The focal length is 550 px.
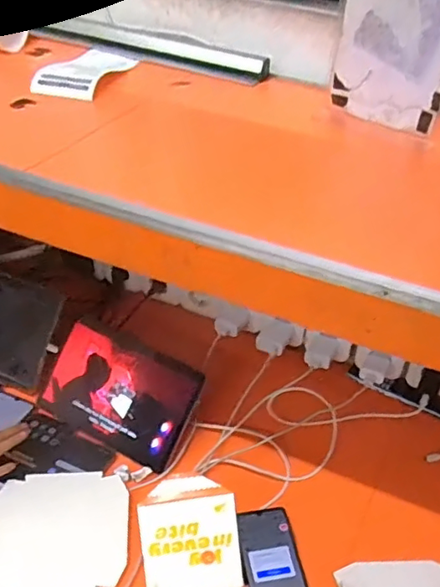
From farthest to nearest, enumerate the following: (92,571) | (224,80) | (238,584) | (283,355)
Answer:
1. (283,355)
2. (224,80)
3. (92,571)
4. (238,584)

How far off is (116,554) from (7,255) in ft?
2.239

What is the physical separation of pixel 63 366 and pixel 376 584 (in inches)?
23.23

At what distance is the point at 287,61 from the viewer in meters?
0.867

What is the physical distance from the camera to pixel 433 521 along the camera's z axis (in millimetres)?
735

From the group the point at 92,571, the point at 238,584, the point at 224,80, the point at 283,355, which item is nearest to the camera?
the point at 238,584

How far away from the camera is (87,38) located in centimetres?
92.4

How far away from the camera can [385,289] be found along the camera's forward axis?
44.0cm

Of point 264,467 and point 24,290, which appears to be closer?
point 264,467

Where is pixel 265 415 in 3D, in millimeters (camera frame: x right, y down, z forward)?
(76, 206, 888)

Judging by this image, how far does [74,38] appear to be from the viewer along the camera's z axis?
3.023 feet

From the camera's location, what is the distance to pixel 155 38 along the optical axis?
935mm

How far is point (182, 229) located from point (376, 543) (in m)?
0.543

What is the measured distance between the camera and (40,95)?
0.744 metres

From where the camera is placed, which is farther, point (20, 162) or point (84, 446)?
point (84, 446)

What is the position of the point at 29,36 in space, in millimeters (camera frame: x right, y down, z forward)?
(-270, -352, 902)

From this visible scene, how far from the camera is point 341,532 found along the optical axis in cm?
74.6

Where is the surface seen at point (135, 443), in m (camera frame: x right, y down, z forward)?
(-0.131, 0.233, 0.822)

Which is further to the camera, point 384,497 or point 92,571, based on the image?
point 384,497

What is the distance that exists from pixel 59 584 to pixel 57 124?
0.565 metres

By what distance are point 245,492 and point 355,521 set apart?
0.170 m

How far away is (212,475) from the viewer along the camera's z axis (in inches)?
31.87

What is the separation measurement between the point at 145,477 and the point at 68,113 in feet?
1.605
